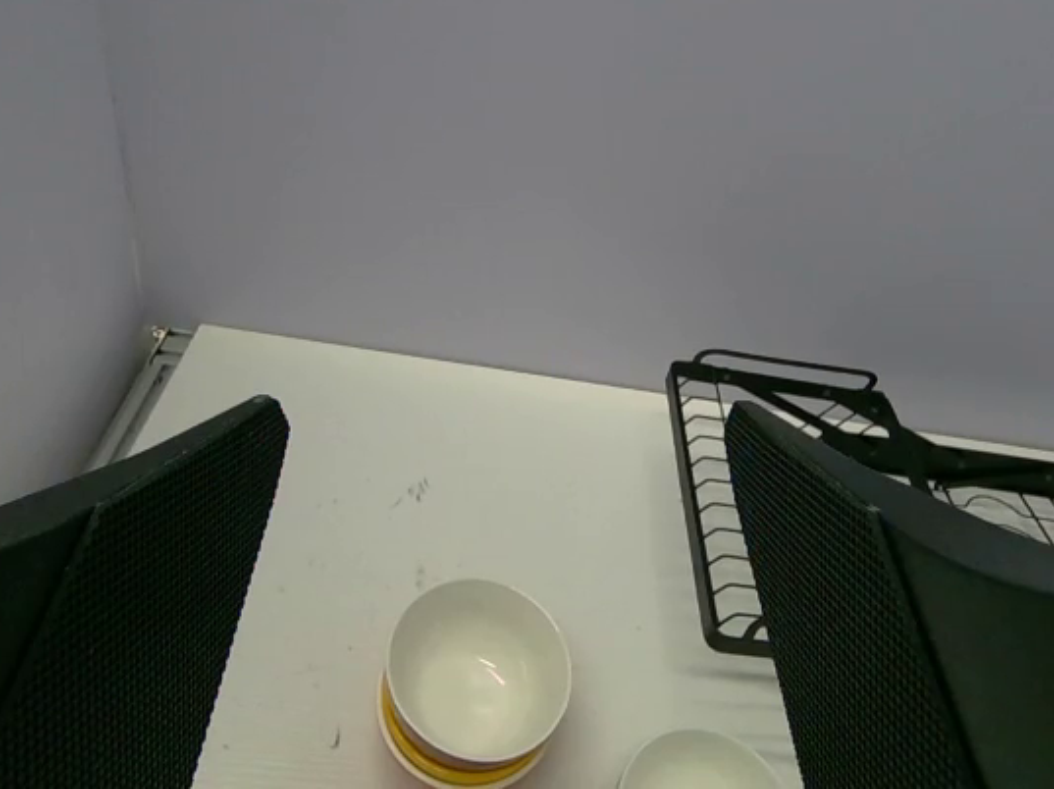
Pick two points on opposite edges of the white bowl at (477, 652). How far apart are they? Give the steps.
True size ≈ 11.2 cm
Edges: (387, 674), (570, 674)
Apparent size = 570 - 387 = 183 px
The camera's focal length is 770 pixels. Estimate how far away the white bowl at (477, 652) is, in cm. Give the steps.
Distance = focal length · true size / apparent size = 770 · 11.2 / 183 = 47.1 cm
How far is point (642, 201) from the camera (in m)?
0.693
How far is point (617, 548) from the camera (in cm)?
66.8
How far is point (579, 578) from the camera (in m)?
0.638
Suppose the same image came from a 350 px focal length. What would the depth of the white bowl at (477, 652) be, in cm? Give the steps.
Distance = focal length · true size / apparent size = 350 · 11.2 / 183 = 21.4 cm
